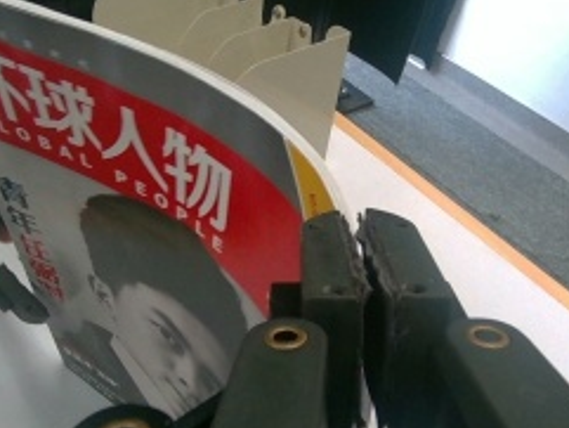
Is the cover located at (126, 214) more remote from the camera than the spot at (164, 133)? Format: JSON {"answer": true}
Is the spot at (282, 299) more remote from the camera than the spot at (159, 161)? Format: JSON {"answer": false}
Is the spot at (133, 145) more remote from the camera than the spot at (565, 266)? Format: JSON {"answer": false}
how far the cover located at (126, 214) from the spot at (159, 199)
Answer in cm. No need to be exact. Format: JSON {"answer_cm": 2}
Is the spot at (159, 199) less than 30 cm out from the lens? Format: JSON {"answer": true}
